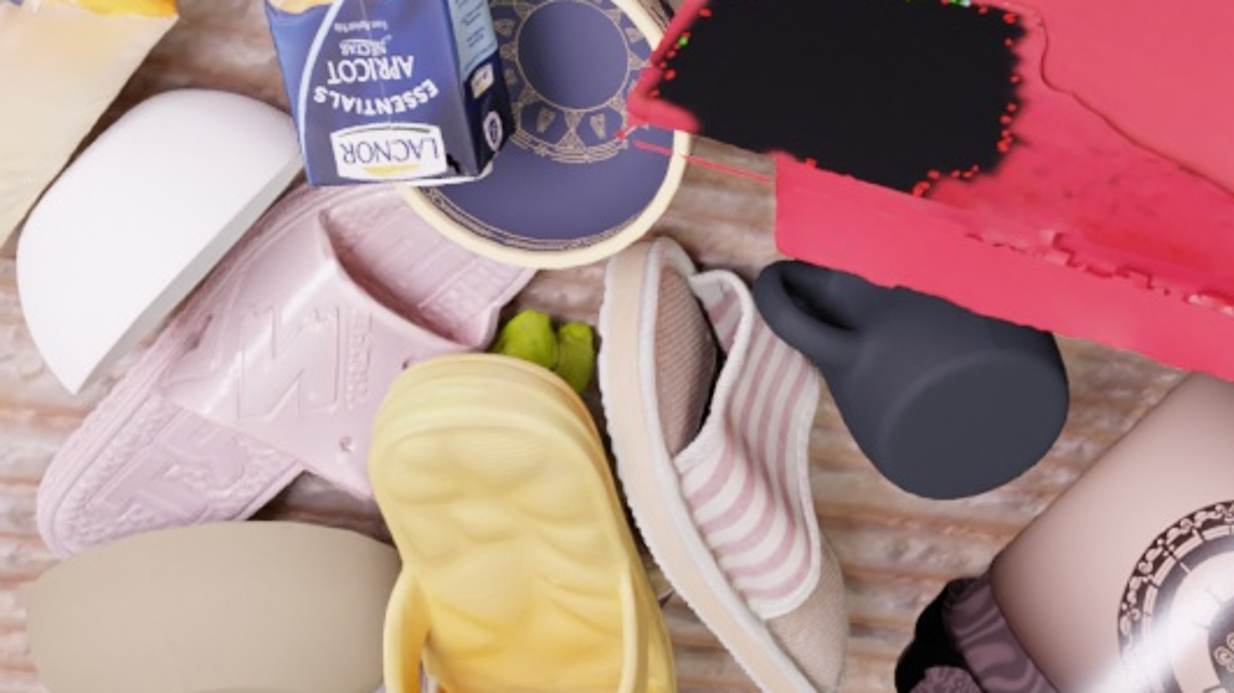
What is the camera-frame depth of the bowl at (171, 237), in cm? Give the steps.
Edge pixels: (35, 346), (274, 107)
Physical size across the line of sight ~ 11.1 cm
Apparent size = sqrt((274 - 35)**2 + (346 - 107)**2) = 338 px
Focal length ~ 2130 px
Distance from the camera = focal length * physical size / apparent size = 2130 * 11.1 / 338 = 69.9 cm
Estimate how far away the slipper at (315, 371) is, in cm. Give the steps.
Edge pixels: (385, 194), (66, 557)
Physical size across the line of sight ~ 17.7 cm
Apparent size = sqrt((385 - 66)**2 + (557 - 194)**2) = 483 px
Distance from the camera = focal length * physical size / apparent size = 2130 * 17.7 / 483 = 78.1 cm
